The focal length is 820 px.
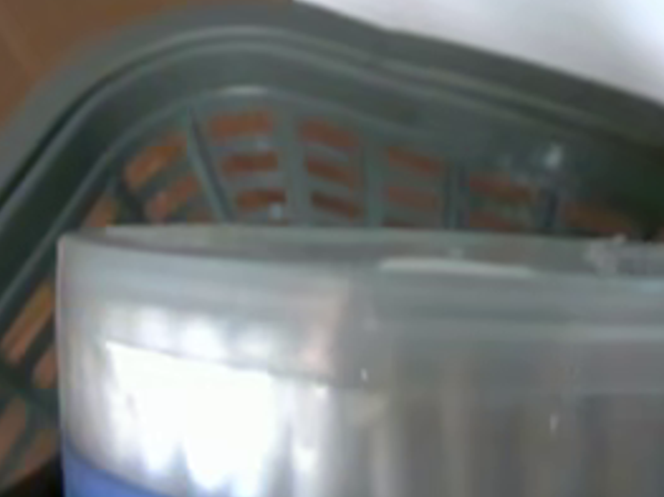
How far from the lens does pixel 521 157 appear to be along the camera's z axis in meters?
0.275

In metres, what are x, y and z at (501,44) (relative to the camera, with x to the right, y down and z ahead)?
(0.122, -0.147, 0.575)

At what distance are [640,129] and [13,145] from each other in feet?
0.677

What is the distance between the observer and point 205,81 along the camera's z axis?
1.046ft

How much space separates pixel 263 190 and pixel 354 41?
0.098m

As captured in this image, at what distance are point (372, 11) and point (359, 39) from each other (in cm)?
35.3

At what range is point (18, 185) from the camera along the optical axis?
0.286 m

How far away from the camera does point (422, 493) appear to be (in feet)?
0.200

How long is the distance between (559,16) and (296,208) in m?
0.265

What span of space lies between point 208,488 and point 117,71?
0.258 metres

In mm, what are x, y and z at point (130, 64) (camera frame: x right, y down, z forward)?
(-72, -67, 303)

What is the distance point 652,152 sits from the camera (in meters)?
0.249

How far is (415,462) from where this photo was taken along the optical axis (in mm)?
61

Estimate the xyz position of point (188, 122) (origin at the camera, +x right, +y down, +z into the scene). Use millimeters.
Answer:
(-56, -50, 331)

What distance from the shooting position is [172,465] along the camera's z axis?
0.069 meters

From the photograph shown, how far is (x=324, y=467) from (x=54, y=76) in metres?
0.267

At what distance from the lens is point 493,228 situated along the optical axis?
1.019 feet

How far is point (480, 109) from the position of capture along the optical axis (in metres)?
0.274
